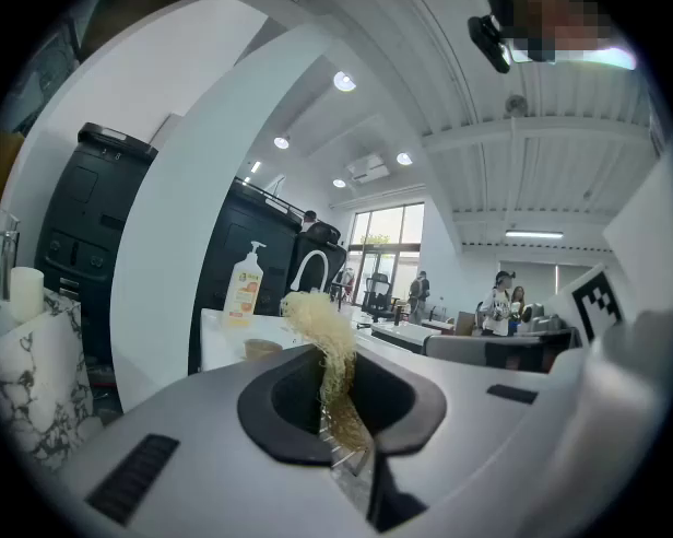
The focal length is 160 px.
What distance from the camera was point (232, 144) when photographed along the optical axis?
0.331 meters

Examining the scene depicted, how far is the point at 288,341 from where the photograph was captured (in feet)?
2.021

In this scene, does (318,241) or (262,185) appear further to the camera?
(262,185)

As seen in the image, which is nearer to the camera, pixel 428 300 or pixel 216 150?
pixel 216 150

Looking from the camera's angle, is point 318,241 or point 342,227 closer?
point 318,241

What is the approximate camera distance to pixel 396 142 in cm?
335.1

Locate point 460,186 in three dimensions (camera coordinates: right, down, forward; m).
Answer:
(2.170, -1.436, 2.289)

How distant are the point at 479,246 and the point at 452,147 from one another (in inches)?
154.95

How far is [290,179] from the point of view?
15.878 ft

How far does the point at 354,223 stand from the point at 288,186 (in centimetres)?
276.1

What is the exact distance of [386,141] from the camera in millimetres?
3415

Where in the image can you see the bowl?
[260, 347]

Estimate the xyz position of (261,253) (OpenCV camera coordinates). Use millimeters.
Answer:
(-365, -76, 760)

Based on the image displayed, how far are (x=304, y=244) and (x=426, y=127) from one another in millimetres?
2068

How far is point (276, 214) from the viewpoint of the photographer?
0.794m

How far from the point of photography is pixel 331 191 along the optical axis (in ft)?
19.440

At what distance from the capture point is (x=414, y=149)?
1.746 meters

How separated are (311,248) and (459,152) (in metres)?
2.426

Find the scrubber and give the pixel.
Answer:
[323, 328]
